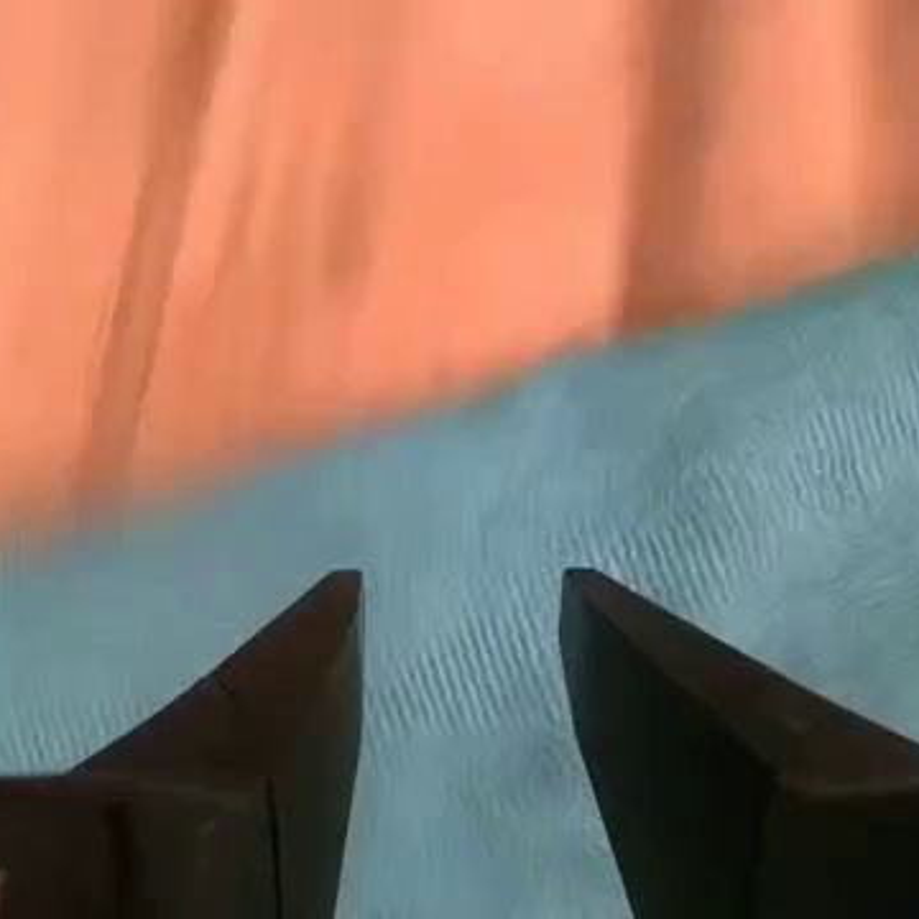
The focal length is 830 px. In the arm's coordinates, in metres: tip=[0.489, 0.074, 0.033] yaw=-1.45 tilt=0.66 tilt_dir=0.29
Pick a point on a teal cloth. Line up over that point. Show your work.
Teal cloth: at (874, 468)
Spot straight below the gripper: (468, 629)
Offset right in the picture ≈ 0.072 m
Offset up in the picture ≈ 0.028 m
Picture right, in the arm's axes = (cos(yaw), sin(yaw)) = (cos(-1.45), sin(-1.45)) = (0.121, -0.993)
Picture up, in the arm's axes = (-sin(yaw), cos(yaw)) = (0.993, 0.121)
Move = offset right × picture right + offset up × picture up = 0.072 × (0.121, -0.993) + 0.028 × (0.993, 0.121) = (0.037, -0.068) m
Target = tip + move = (0.489, 0.074) + (0.037, -0.068) = (0.526, 0.006) m
Distance to move = √(0.037² + (-0.068)²) = 0.077 m
Lined up to begin with (within 0.02 m)? 0.077 ≥ 0.02, so no
